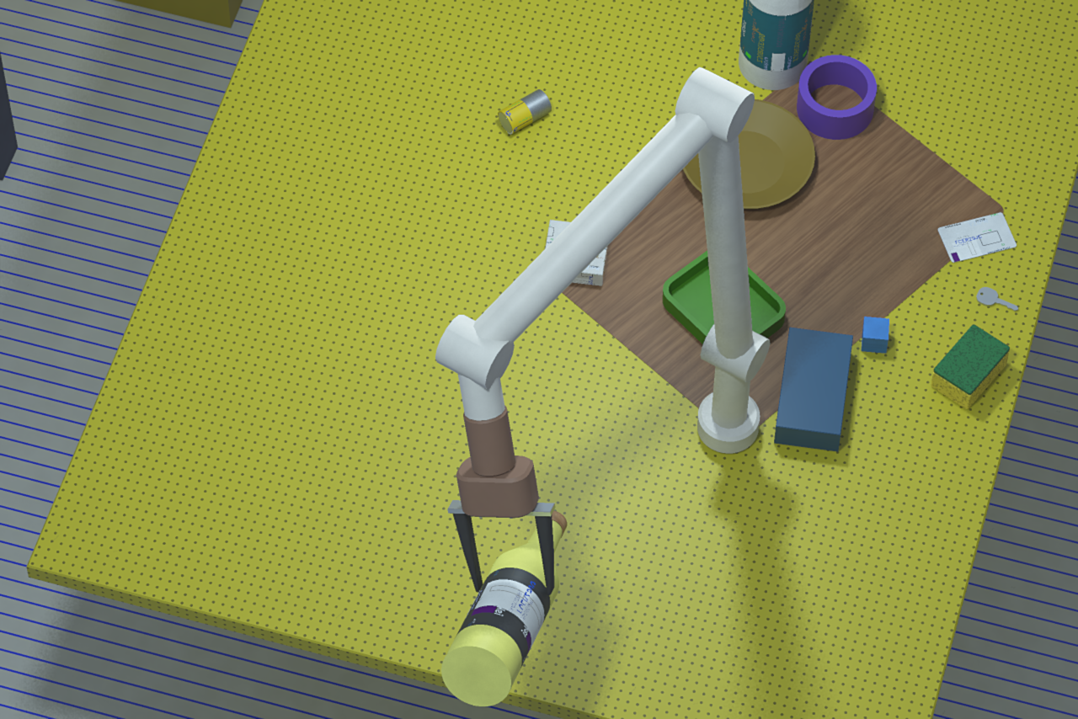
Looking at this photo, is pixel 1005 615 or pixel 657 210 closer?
pixel 657 210

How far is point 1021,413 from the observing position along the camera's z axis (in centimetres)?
539.3

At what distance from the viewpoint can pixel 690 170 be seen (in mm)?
4763

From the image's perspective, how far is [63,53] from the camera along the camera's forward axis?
572.3 cm

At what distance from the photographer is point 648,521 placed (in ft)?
14.808

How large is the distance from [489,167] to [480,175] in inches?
0.65

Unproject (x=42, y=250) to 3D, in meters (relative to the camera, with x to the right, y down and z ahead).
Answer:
(-0.721, -0.158, 5.531)

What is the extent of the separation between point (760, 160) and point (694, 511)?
1.697 ft

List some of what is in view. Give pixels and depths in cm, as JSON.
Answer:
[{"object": "cube", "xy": [875, 334], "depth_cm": 462.0}, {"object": "box", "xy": [813, 389], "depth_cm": 456.7}]

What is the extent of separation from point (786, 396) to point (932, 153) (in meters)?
0.439

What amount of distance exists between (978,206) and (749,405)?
435 millimetres

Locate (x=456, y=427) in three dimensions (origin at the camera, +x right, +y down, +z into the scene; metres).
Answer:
(-0.100, 0.082, 4.582)

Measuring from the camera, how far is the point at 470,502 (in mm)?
4004

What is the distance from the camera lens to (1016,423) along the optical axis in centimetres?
538.5

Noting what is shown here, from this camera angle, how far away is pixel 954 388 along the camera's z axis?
180.42 inches

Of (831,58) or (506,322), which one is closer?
(506,322)

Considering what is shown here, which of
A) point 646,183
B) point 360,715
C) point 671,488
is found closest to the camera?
point 646,183

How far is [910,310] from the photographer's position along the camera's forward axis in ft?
15.346
